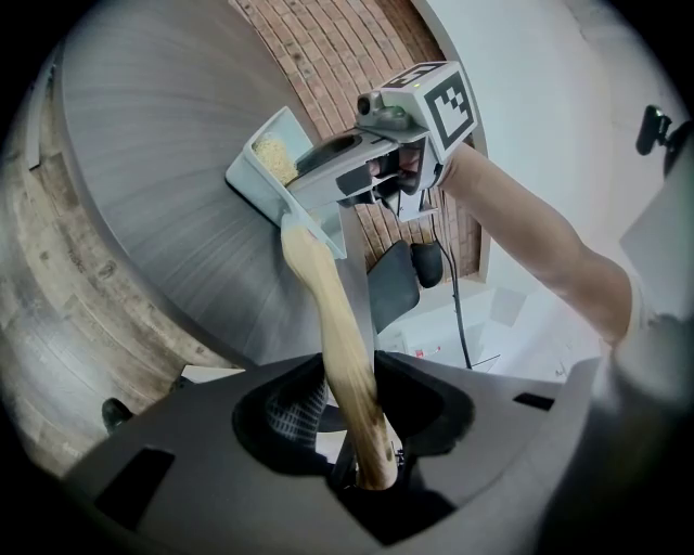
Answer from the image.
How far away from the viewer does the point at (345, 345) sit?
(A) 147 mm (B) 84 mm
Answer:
(B)
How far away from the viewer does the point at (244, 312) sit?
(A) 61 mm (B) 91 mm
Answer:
(B)
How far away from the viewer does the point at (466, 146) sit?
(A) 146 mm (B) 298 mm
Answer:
(A)
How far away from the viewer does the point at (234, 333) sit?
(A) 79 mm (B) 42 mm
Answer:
(A)
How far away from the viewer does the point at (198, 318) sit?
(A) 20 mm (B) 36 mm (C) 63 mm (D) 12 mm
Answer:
(C)
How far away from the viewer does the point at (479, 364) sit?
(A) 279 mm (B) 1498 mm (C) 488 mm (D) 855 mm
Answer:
(B)
